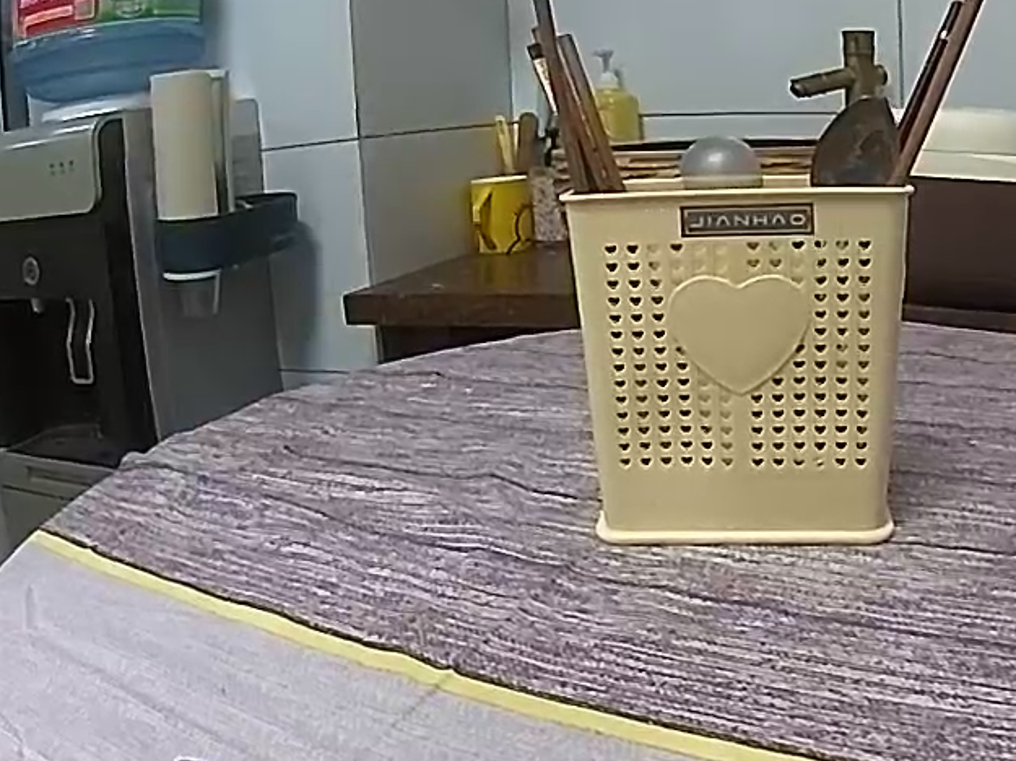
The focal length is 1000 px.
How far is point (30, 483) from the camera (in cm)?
113.1
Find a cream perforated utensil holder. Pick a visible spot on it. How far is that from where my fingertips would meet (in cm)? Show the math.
Where the fingertips would meet: pixel (647, 757), depth ≈ 12.9 cm
Cream perforated utensil holder: pixel (738, 324), depth ≈ 40.2 cm
Ahead = object depth − fingertip depth = 40.2 − 12.9 = 27.3 cm
Right of the fingertips ≈ 4.0 cm
Down from the fingertips ≈ -10.0 cm
Straight-line distance = √(ahead² + right² + down²) = √(27.3² + 4.0² + (-10.0)²) = 29.3 cm
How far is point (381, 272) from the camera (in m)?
1.212
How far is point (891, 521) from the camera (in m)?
0.443
